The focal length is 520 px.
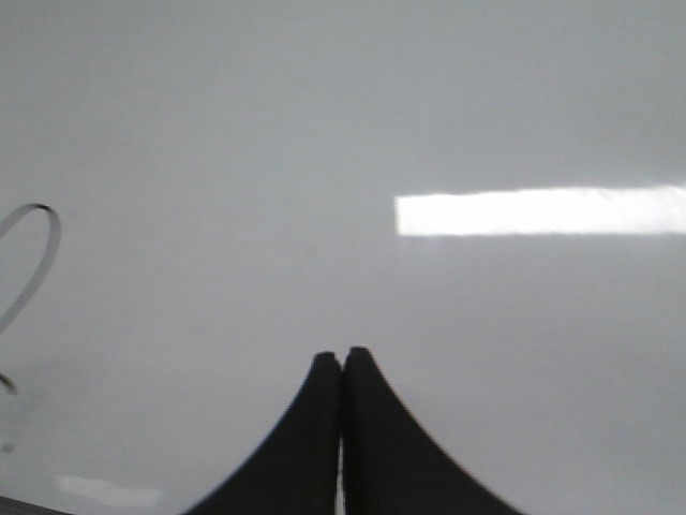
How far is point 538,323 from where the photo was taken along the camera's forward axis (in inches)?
9.66

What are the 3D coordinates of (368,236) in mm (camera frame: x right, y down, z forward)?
(11, -5, 285)

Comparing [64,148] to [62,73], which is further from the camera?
[62,73]

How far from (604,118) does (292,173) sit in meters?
0.173

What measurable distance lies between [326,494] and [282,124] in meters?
0.288

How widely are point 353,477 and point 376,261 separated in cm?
19.9

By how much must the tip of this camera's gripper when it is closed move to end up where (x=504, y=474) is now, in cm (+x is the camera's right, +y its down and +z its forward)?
(6.5, 6.4, 10.5)

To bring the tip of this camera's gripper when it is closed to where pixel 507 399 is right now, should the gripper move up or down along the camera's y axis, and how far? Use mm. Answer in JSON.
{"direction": "down", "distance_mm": 36}

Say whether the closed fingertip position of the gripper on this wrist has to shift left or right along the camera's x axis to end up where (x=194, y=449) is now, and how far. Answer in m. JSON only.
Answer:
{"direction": "left", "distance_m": 0.074}

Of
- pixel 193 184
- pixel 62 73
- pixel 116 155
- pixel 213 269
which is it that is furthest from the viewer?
pixel 62 73

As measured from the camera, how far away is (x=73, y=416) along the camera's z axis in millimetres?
277

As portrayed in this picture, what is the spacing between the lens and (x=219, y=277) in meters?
0.293

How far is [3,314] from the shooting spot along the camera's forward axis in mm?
319

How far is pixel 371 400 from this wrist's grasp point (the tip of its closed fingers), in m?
0.028

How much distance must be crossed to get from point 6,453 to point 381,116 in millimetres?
275

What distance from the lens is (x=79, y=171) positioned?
355 mm

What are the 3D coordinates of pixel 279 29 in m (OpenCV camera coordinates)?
(-0.048, -0.152, 0.370)

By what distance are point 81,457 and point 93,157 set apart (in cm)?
19.3

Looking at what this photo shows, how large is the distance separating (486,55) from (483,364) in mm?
185

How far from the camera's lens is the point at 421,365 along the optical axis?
25.0 cm

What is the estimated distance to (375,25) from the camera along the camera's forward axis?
0.348 metres

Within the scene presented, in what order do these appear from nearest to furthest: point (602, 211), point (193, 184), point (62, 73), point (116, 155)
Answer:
point (602, 211)
point (193, 184)
point (116, 155)
point (62, 73)

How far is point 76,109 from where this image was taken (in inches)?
15.09

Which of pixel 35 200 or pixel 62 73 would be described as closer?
pixel 35 200

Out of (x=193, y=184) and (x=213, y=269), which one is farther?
(x=193, y=184)

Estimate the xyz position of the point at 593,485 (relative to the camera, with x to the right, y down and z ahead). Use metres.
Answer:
(0.099, 0.096, 0.213)

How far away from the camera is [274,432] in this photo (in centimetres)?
8.1
